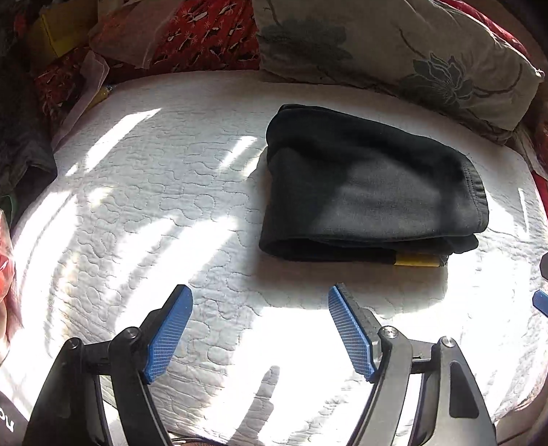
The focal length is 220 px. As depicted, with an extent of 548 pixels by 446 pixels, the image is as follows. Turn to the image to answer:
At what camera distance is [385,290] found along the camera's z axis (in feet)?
0.565

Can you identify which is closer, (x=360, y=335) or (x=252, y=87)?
(x=360, y=335)

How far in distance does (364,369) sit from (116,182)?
29.9cm

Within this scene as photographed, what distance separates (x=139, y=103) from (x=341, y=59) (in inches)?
15.52

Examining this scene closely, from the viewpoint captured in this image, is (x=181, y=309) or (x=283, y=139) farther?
(x=283, y=139)

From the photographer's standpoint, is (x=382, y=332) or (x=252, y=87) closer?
(x=382, y=332)

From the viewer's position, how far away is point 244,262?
0.603 feet

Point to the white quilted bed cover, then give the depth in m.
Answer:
(144, 215), 0.207 m

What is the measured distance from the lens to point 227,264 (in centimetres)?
18.2

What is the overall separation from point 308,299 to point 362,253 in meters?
0.058

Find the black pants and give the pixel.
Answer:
(373,186)

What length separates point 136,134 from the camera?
282 millimetres

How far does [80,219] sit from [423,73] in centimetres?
57.7

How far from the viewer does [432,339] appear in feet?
0.479

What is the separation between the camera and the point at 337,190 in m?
0.166

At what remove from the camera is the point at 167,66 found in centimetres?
41.6

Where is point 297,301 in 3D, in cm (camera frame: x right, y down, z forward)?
(1.9, 6.2, 16.9)

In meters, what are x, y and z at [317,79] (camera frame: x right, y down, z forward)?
(0.081, -0.258, 0.339)

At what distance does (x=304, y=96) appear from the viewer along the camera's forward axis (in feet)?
1.032

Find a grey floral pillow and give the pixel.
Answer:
[397, 44]
